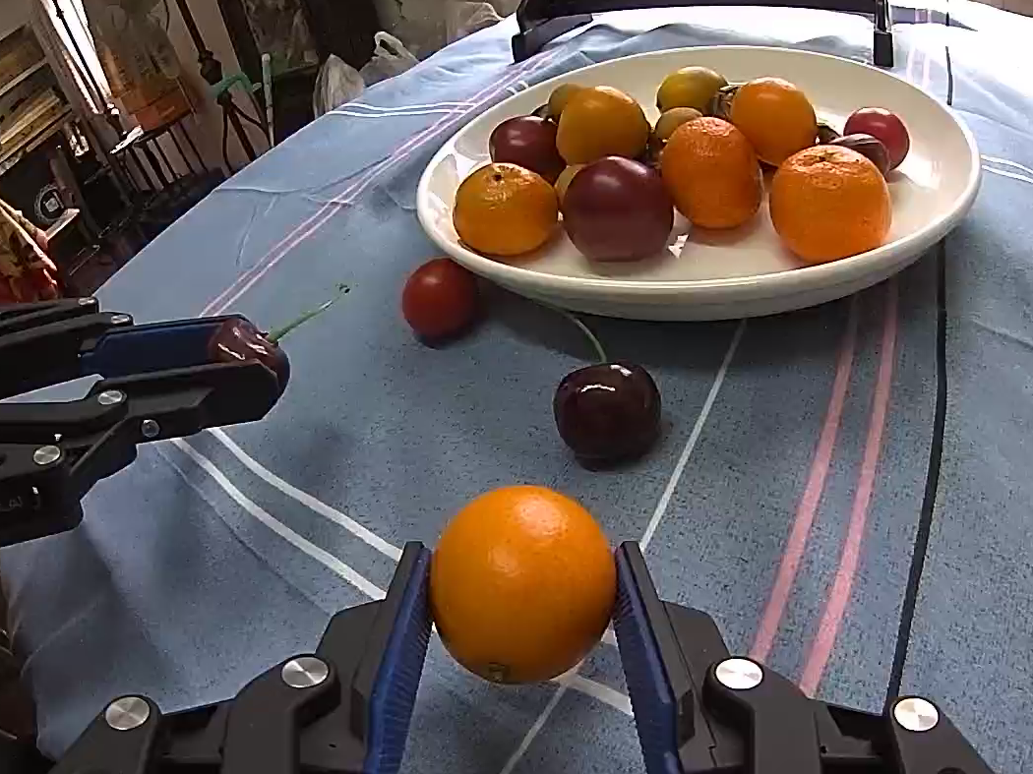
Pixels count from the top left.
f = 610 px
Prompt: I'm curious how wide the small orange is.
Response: 34 millimetres

